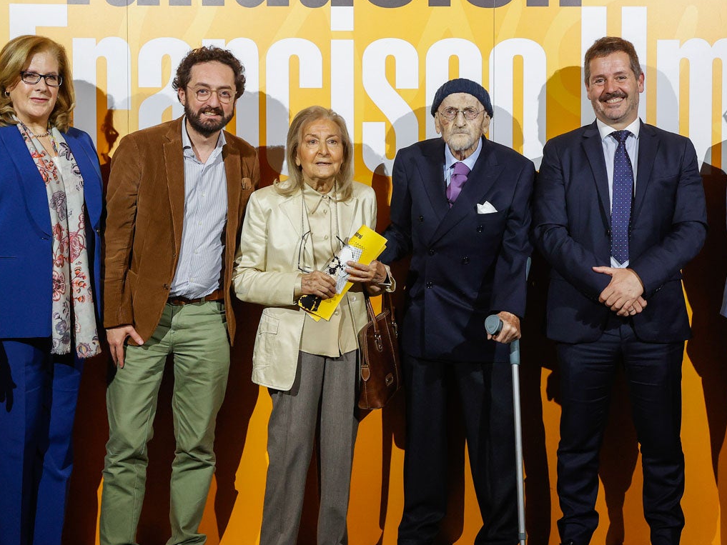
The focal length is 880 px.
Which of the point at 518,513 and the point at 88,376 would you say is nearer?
the point at 518,513

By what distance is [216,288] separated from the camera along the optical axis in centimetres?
382

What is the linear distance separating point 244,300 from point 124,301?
0.50 meters

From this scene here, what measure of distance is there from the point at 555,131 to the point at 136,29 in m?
2.07

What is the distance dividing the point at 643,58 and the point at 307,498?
8.82ft

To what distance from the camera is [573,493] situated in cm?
376

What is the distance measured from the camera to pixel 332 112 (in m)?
3.73

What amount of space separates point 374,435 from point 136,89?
2.02 m

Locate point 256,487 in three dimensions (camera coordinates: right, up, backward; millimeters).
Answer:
(-521, -1048, -4296)

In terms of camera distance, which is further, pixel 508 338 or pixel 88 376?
pixel 88 376

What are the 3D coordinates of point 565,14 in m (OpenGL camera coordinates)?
(0.98, 1.25, -4.19)

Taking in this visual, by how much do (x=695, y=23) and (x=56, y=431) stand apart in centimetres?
348

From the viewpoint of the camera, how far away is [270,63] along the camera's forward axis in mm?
4246

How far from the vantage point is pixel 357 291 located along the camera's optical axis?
3.79 m

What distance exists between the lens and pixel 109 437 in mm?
4110

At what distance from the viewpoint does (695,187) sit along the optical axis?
12.0 feet

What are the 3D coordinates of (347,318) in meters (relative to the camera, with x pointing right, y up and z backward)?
(-0.07, -0.19, -3.70)

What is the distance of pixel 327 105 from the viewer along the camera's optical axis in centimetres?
426

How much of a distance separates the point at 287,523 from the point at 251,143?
179 cm

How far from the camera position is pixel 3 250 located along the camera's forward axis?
3633 millimetres
